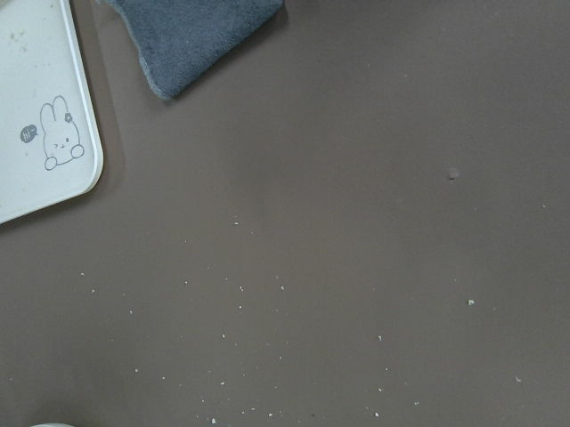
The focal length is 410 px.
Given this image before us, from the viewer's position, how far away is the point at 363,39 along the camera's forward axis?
0.261 meters

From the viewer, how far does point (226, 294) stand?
0.327 meters

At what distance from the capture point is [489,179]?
0.775ft

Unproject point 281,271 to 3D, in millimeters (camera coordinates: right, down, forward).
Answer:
(-3, 44, 303)

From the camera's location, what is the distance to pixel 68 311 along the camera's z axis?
419 millimetres

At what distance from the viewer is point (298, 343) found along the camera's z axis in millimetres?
302

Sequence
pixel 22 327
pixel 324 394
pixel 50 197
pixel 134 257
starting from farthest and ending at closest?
pixel 22 327, pixel 50 197, pixel 134 257, pixel 324 394

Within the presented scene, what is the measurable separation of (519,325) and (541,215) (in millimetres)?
64

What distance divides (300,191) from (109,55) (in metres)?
0.219

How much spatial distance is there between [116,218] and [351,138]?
23.0 centimetres

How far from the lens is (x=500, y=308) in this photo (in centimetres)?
24.0

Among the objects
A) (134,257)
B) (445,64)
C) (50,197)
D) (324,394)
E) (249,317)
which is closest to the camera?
(445,64)

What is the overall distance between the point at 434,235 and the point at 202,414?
0.805 feet

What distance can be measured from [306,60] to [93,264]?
27.5 cm

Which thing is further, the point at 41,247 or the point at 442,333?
the point at 41,247

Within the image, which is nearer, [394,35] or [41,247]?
[394,35]

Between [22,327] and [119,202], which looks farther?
[22,327]

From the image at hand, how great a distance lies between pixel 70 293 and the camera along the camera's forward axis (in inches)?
16.30

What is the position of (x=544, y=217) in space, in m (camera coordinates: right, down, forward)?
(0.142, 0.003, 0.226)

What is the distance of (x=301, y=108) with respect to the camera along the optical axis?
285 mm

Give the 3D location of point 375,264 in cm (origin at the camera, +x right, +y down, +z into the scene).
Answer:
(5.9, 3.5, 27.1)

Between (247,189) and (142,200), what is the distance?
107 millimetres

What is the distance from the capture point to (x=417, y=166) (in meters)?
0.253
